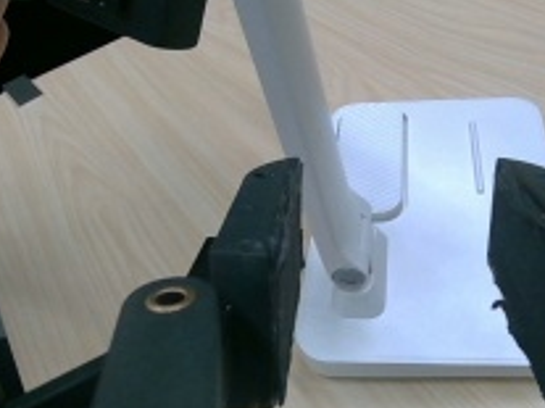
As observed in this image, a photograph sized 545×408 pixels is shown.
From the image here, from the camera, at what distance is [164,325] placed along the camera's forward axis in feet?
0.216

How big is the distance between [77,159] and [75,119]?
5.2 cm

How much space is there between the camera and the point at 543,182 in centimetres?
8.6

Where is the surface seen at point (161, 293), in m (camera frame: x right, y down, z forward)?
(-0.013, 0.011, 0.072)

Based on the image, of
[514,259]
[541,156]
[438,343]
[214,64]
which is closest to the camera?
[514,259]

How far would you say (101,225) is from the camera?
1.145ft

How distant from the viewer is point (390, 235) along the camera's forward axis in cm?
27.3

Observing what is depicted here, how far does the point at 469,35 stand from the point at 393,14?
7.3 cm

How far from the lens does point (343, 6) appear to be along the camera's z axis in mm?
472

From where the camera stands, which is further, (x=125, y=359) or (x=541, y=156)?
(x=541, y=156)

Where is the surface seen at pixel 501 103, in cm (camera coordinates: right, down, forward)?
(13.5, -5.9, 31.9)

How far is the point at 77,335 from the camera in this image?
296 mm

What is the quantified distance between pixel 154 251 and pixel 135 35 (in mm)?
184

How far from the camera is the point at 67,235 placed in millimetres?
351

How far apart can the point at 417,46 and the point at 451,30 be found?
1.23 inches

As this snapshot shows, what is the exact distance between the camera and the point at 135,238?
335 millimetres

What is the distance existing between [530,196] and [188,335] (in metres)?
0.054

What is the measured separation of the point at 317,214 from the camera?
208mm

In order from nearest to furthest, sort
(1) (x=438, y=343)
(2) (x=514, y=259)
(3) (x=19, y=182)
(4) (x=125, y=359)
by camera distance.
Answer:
(4) (x=125, y=359)
(2) (x=514, y=259)
(1) (x=438, y=343)
(3) (x=19, y=182)

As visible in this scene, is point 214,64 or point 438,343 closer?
point 438,343

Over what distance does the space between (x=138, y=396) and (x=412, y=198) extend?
24.6cm

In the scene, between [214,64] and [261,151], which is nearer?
[261,151]

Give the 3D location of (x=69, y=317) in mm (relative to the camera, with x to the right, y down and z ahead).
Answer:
(-100, 56, 306)
